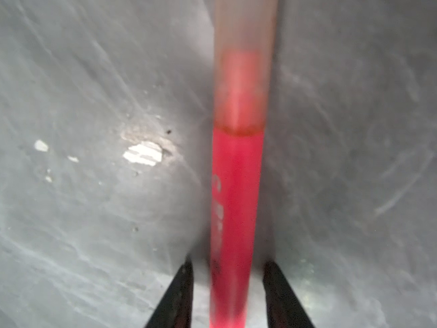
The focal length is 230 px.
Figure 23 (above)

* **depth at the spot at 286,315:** 6.9 centimeters
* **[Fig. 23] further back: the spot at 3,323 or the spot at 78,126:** the spot at 3,323
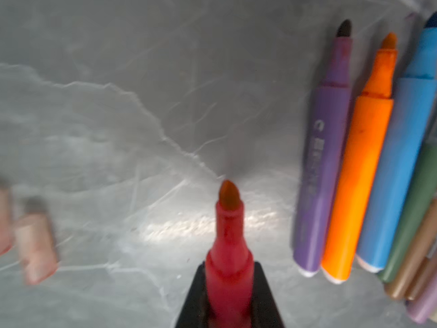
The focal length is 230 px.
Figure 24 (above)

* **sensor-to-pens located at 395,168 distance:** 10.7 centimeters
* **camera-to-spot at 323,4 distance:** 9.6 centimeters
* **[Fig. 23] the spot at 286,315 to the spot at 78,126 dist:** 8.6 centimeters
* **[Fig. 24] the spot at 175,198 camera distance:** 13.4 centimeters
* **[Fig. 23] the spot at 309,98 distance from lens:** 6.7 centimeters
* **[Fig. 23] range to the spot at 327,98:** 6.7 centimeters
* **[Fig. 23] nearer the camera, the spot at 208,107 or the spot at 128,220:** the spot at 208,107
